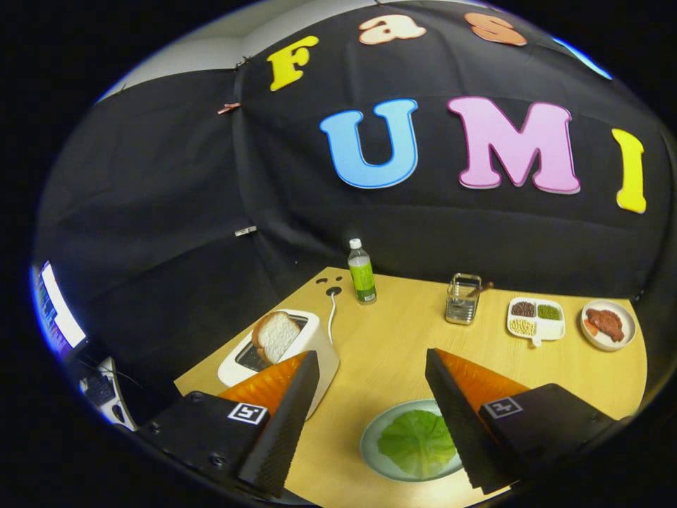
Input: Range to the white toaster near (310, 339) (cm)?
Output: 33.7 cm
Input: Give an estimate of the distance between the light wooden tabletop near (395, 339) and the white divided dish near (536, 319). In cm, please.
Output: 35.2 cm
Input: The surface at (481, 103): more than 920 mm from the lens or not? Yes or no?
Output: no
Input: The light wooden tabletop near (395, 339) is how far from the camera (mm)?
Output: 488 mm
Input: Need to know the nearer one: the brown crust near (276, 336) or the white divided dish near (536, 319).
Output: the brown crust
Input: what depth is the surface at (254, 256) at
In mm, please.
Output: 1020 mm
